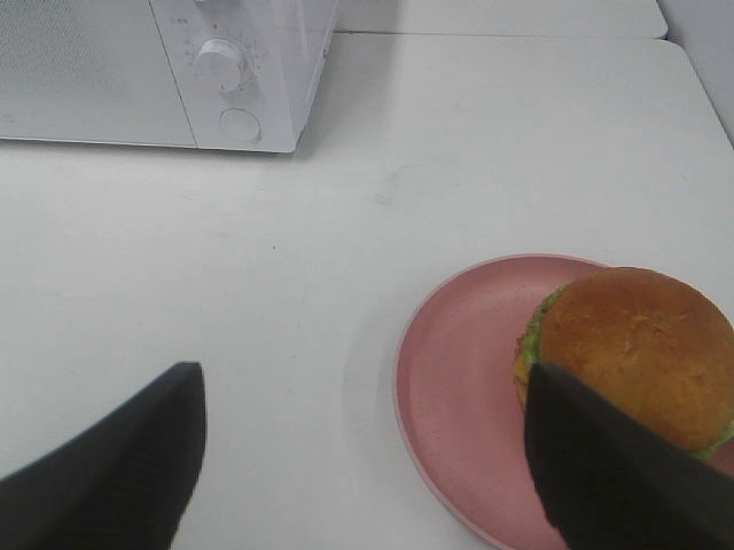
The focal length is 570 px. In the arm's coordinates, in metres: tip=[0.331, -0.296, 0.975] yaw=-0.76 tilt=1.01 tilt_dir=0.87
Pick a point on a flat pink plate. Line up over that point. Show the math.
Flat pink plate: pixel (459, 391)
Going straight down, the gripper lands: below the picture
Offset right in the picture ≈ 0.041 m
Offset up in the picture ≈ 0.102 m
Picture right, in the arm's axes = (cos(yaw), sin(yaw)) = (cos(-0.76), sin(-0.76)) = (0.725, -0.689)
Picture up, in the arm's axes = (-sin(yaw), cos(yaw)) = (0.689, 0.725)
Move = offset right × picture right + offset up × picture up = 0.041 × (0.725, -0.689) + 0.102 × (0.689, 0.725) = (0.100, 0.046) m
Goal = tip + move = (0.331, -0.296) + (0.100, 0.046) = (0.431, -0.250) m
Length of the move = √(0.100² + 0.046²) = 0.110 m
Already lined up (within 0.02 m)? 0.110 ≥ 0.02, so no
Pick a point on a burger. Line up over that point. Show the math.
Burger: pixel (637, 350)
Going straight down, the gripper lands: below the picture
Offset right in the picture ≈ 0.119 m
Offset up in the picture ≈ 0.080 m
Picture right, in the arm's axes = (cos(yaw), sin(yaw)) = (cos(-0.76), sin(-0.76)) = (0.725, -0.689)
Picture up, in the arm's axes = (-sin(yaw), cos(yaw)) = (0.689, 0.725)
Move = offset right × picture right + offset up × picture up = 0.119 × (0.725, -0.689) + 0.080 × (0.689, 0.725) = (0.141, -0.024) m
Goal = tip + move = (0.331, -0.296) + (0.141, -0.024) = (0.472, -0.320) m
Length of the move = √(0.141² + (-0.024)²) = 0.143 m
Already lined up (within 0.02 m)? 0.143 ≥ 0.02, so no
